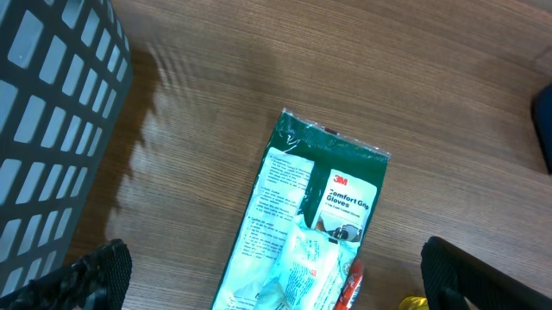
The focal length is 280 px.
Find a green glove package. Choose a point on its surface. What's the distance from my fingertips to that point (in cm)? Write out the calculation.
Where the fingertips would meet: at (274, 254), depth ~ 9.5 cm
Green glove package: at (316, 188), depth ~ 29.9 cm
Ahead = object depth - fingertip depth = 29.9 - 9.5 = 20.4 cm
Right of the fingertips ~ 4.4 cm
Down from the fingertips ~ 0.1 cm
Straight-line distance = sqrt(ahead**2 + right**2 + down**2) = sqrt(20.4**2 + 4.4**2 + 0.1**2) = 20.9 cm
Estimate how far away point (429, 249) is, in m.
0.087
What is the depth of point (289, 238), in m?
0.273
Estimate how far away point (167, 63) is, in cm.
31.2
